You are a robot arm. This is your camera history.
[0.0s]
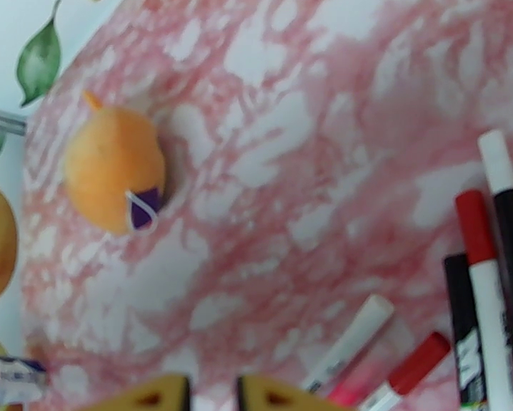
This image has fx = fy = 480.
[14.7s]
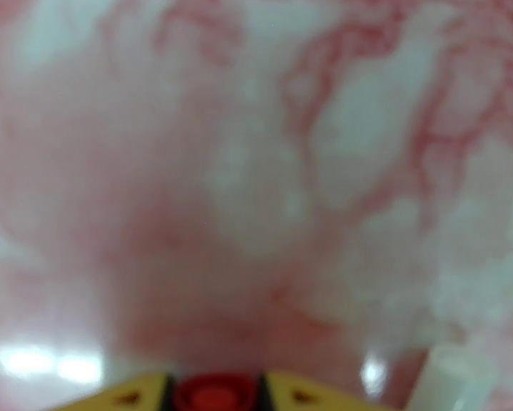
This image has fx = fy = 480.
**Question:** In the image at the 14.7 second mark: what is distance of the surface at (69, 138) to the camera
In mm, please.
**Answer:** ~85 mm

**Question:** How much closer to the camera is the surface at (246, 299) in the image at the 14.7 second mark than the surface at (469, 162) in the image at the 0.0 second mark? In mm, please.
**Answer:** 151 mm

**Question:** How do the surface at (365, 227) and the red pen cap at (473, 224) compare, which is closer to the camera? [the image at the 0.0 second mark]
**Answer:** The red pen cap at (473, 224)

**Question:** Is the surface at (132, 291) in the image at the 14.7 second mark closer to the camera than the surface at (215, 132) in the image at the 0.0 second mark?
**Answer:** Yes

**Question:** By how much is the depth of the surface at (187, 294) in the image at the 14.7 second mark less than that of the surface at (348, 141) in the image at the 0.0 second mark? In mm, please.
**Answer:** 214 mm

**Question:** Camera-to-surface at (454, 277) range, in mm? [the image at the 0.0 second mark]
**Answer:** ~229 mm

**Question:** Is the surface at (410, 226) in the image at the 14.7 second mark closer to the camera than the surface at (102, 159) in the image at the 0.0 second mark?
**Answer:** Yes

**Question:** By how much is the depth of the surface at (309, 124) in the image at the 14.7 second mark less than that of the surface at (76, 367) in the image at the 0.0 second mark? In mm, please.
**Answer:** 454 mm

